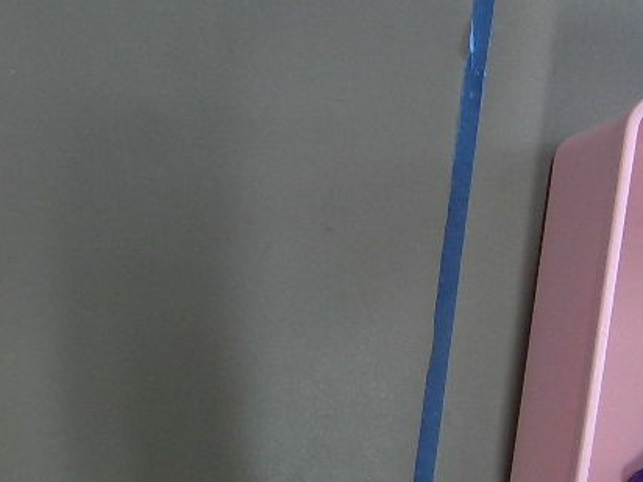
distance camera the surface at (447, 426) -> 14.8 inches
Find the distance between the surface at (319, 390) and the camera. -> 14.7 inches
Estimate how far from the lens the surface at (222, 200) is. -> 14.3 inches
